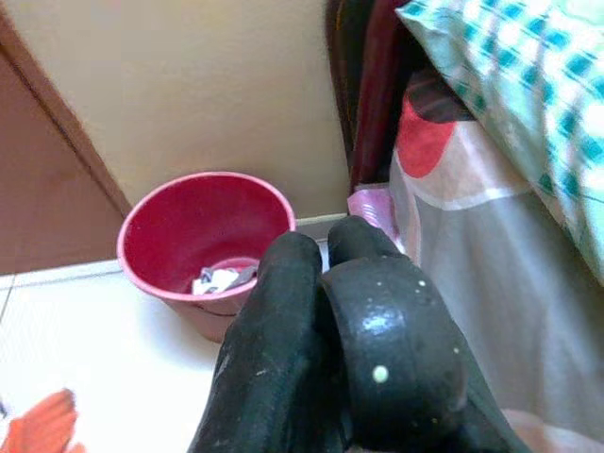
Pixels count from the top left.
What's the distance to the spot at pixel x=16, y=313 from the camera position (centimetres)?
About 87.2 centimetres.
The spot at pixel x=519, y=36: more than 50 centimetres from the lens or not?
No.
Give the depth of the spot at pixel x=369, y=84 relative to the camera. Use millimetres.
About 490 millimetres.
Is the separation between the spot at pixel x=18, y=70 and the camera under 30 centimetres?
No.
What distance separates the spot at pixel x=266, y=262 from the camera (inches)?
About 3.2 inches.
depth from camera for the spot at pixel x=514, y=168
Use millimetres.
About 316 millimetres.
